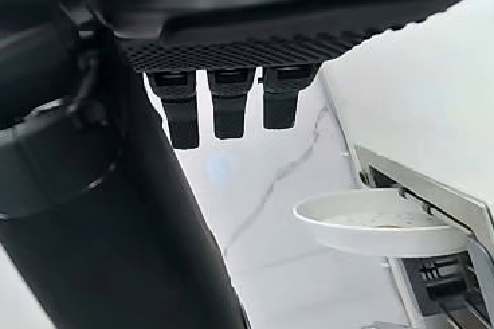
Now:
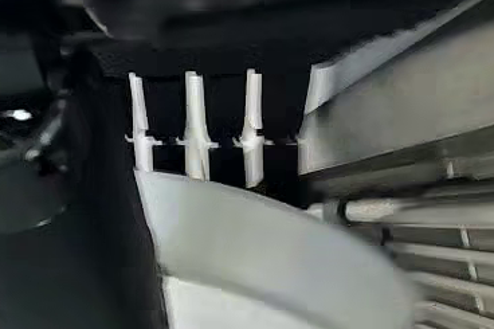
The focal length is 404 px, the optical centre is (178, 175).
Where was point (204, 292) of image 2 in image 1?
[375, 240]
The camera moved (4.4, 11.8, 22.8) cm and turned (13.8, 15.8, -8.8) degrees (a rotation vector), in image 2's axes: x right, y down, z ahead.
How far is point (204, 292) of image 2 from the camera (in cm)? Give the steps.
Same point in image 1: (375, 240)
Lens distortion: small
With the camera's turn undone = (375, 240) rotated by (-13.8, -15.8, 8.8) degrees = (241, 357)
Disparity in y = 357 − 292 = 65 px
Pixels from centre = 357 − 175 = 182 px
Depth = (focal length × move down − pixels from centre × move ahead) ÷ disparity = (404 × 11.8 − 182 × 22.8) ÷ 65 = (4767.2 − 4149.6) ÷ 65 = 617.6 ÷ 65 = 9.5 cm
